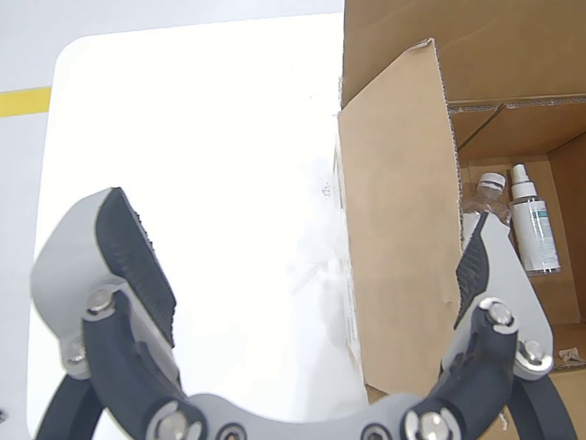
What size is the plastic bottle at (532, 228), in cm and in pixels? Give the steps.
Actual span ≈ 13.7 cm
Opposite edges: (517, 164), (543, 273)
Span in pixels = √((543 - 517)² + (273 - 164)²) = 112 px
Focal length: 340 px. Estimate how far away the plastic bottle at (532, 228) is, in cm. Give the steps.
Distance from the camera = focal length · actual span / span in pixels = 340 · 13.7 / 112 = 41.6 cm
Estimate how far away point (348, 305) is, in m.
0.438
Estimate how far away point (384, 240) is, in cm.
24.5
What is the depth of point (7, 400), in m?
0.959
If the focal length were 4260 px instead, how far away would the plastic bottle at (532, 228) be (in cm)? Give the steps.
Distance from the camera = focal length · actual span / span in pixels = 4260 · 13.7 / 112 = 521.1 cm
